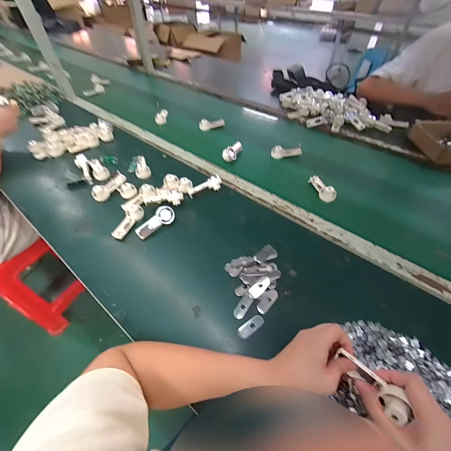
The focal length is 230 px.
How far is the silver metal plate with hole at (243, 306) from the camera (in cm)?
41.9
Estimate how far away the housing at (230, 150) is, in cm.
71.7
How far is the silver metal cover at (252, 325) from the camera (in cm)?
39.7
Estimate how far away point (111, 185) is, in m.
0.591
